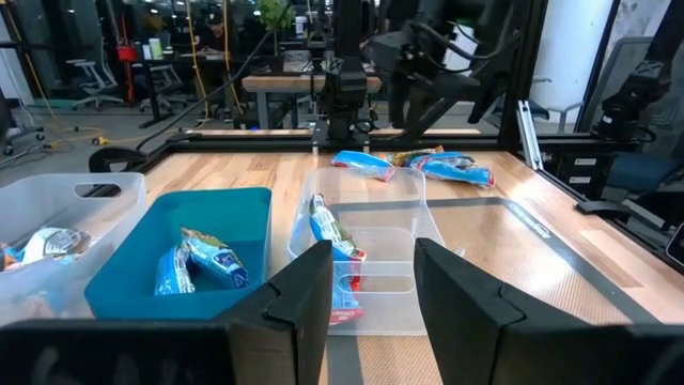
1. Give the straight-line distance between the containers at 363,237 and the tool tip. (in centimetres) No need to be exact.
33 cm
